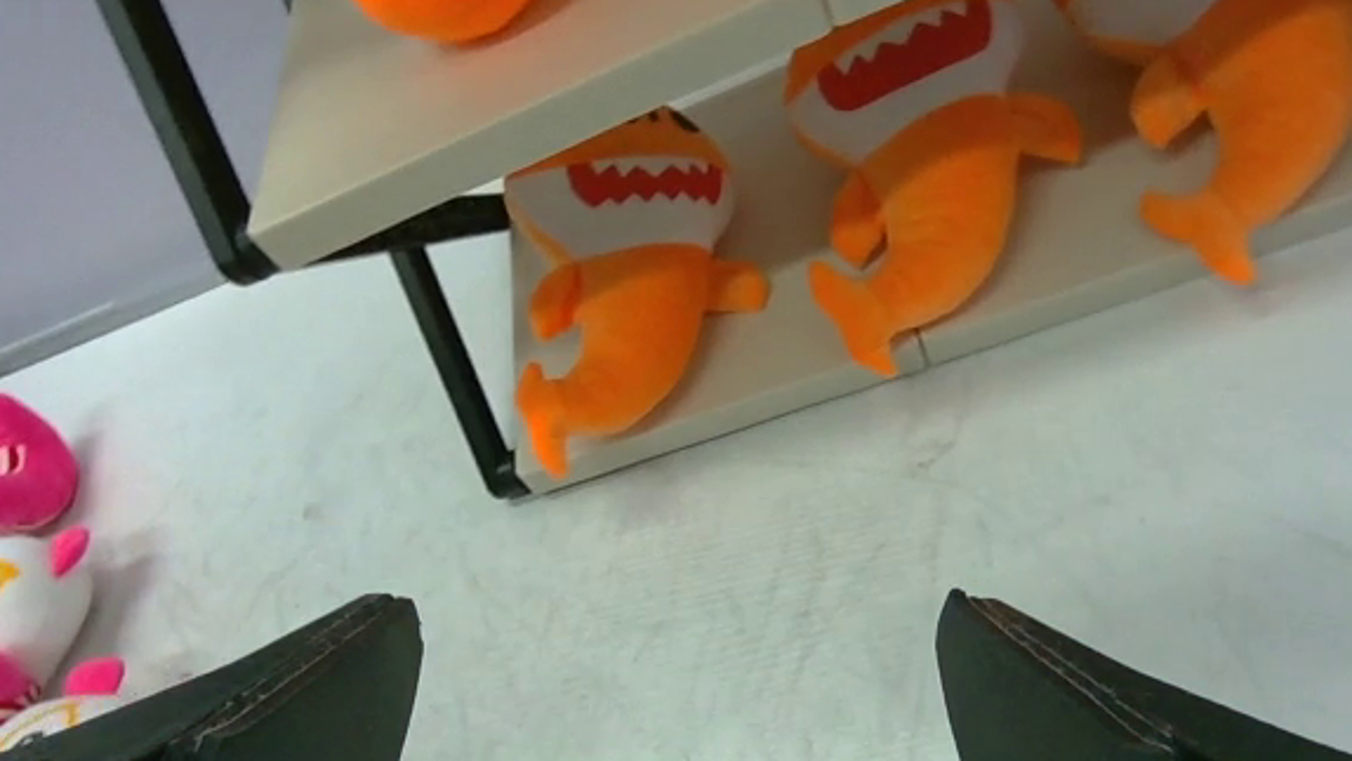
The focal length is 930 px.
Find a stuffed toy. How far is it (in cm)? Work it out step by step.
Pixel: (900, 100)
Edges: (830, 219), (1059, 103)
Size in the image = √((1059 − 830)² + (219 − 103)²) = 257 px
Real size ≈ 12.3 cm
Depth = focal length × real size ÷ size in the image = 930 × 12.3 ÷ 257 = 44.5 cm
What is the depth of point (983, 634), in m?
0.130
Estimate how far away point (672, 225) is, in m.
0.481
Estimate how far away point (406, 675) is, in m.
0.147
